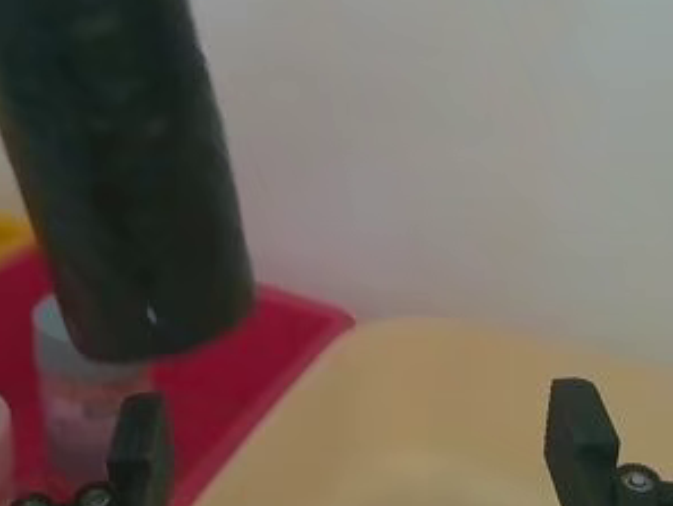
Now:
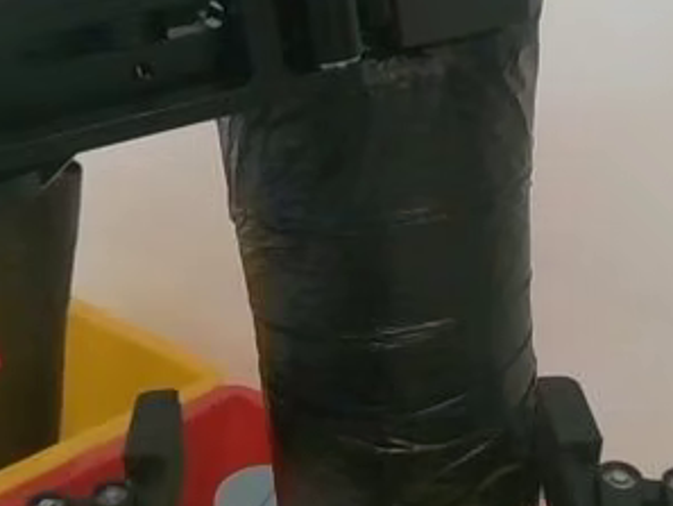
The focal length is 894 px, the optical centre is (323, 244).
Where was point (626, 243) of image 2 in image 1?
[379, 57]
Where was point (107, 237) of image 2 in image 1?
out of view
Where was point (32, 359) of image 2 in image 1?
out of view
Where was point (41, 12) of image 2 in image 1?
out of view
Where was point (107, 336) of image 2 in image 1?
out of view
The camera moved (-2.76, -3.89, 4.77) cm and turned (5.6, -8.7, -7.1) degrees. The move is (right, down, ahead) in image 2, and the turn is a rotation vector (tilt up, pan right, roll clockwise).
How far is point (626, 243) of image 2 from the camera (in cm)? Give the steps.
In image 1: (379, 57)
Lens distortion: small
Without the rotation = (379, 57) rotated by (-5.6, 8.7, 7.1) degrees = (533, 160)
Parallax in x = 533 - 626 = -93 px
Pixels from centre = 533 - 323 = 210 px
Depth = (focal length · move right - pixels from centre · move ahead) / parallax = (894 · (-2.76) - 210 · 4.77) / (-93) = (-2467.44 - 1001.7) / (-93) = -3469.14 / (-93) = 37.3 cm
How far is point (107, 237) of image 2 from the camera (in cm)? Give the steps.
In image 1: out of view, so can't triangulate
Estimated depth ≈ 53.8 cm
